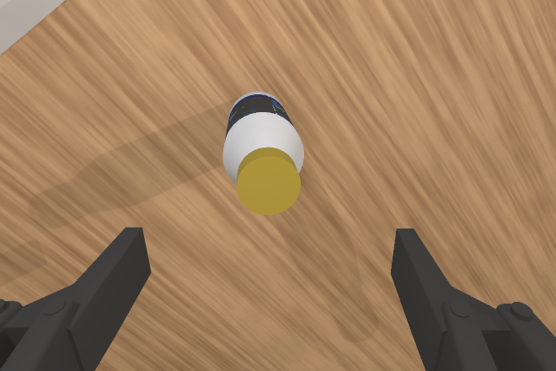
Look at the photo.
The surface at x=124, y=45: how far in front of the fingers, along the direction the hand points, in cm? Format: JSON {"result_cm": 16.0}
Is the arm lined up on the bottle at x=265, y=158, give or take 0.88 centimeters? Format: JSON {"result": false}
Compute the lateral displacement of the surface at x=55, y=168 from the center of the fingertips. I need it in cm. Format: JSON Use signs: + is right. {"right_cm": -18.6}
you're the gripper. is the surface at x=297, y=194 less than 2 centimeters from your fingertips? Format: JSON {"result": false}
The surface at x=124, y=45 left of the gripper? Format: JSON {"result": true}
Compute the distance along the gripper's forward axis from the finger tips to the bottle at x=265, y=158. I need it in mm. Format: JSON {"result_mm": 39}
